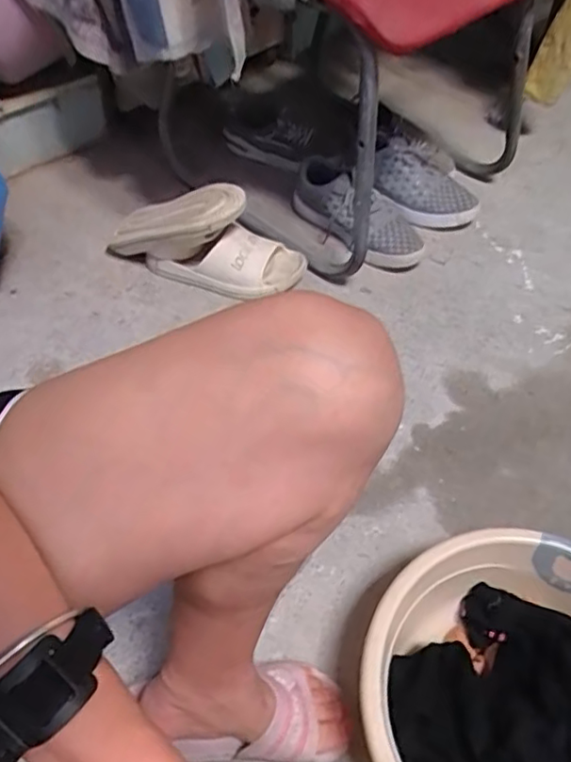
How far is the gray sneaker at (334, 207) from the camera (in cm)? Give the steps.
Edge pixels: (299, 174), (421, 259)
Real size across the view: about 25.2 cm
Size in pixels = sqrt((421 - 299)^2 + (259 - 174)^2) = 149 px
Focal length: about 610 px
Depth = focal length * real size / size in pixels = 610 * 25.2 / 149 = 103.2 cm
